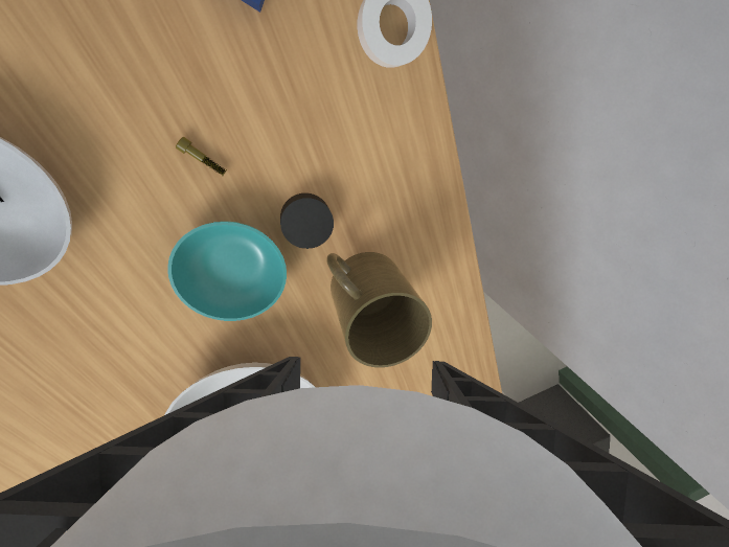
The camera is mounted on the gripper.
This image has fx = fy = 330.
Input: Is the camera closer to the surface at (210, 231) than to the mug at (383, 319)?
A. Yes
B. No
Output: A
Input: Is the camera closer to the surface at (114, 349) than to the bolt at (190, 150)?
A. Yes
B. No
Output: B
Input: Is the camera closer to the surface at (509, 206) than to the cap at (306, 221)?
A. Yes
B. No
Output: B
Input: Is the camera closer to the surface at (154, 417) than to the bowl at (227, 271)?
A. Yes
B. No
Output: B
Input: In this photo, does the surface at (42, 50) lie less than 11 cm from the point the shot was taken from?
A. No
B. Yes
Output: A
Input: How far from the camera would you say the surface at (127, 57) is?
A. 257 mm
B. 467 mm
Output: A
